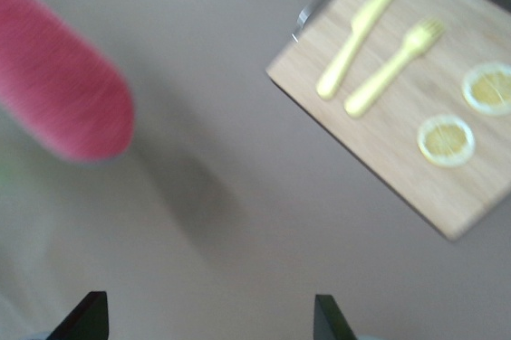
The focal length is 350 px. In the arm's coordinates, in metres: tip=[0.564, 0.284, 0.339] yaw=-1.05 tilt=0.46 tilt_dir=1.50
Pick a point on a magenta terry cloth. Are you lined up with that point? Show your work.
Magenta terry cloth: at (47, 76)
Where the gripper would land: (323, 246)
Error right in the image: about -0.181 m
Error up in the image: about 0.163 m
Image right, in the arm's axes = (cos(yaw), sin(yaw)) = (cos(-1.05), sin(-1.05)) = (0.498, -0.867)
Image up, in the arm's axes = (-sin(yaw), cos(yaw)) = (0.867, 0.498)
Move = error right * image right + error up * image up = -0.181 * (0.498, -0.867) + 0.163 * (0.867, 0.498) = (0.051, 0.238) m
New position = tip + move = (0.564, 0.284) + (0.051, 0.238) = (0.615, 0.522) m
Distance to move = sqrt(0.051^2 + 0.238^2) = 0.243 m
Lined up (within 0.02 m)? 0.243 >= 0.02, so no
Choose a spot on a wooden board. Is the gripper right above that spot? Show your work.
Wooden board: at (451, 198)
Where the gripper would land: (323, 246)
Error right in the image: about 0.157 m
Error up in the image: about 0.059 m
Image right, in the arm's axes = (cos(yaw), sin(yaw)) = (cos(-1.05), sin(-1.05)) = (0.498, -0.867)
Image up, in the arm's axes = (-sin(yaw), cos(yaw)) = (0.867, 0.498)
Move = error right * image right + error up * image up = 0.157 * (0.498, -0.867) + 0.059 * (0.867, 0.498) = (0.129, -0.107) m
New position = tip + move = (0.564, 0.284) + (0.129, -0.107) = (0.693, 0.177) m
Distance to move = sqrt(0.129^2 + (-0.107)^2) = 0.168 m
Lined up (within 0.02 m)? 0.168 >= 0.02, so no
